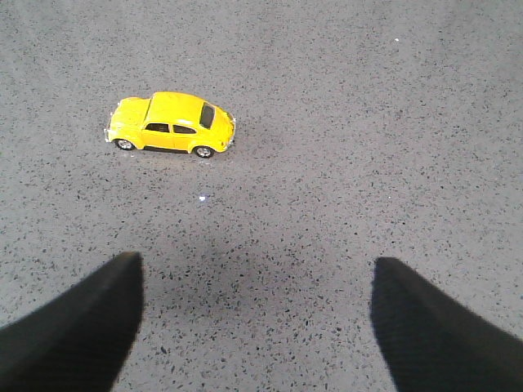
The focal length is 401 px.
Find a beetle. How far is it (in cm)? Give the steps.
Position in the image: (170, 124)
Edge pixels: (110, 117), (234, 129)
Size in pixels = √((234 − 110)² + (129 − 117)²) = 125 px
Actual size ≈ 10.6 cm
Depth = focal length × actual size / size in pixels = 401 × 10.6 / 125 = 34.0 cm
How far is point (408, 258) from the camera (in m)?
0.305
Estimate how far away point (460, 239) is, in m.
0.315
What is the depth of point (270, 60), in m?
0.417
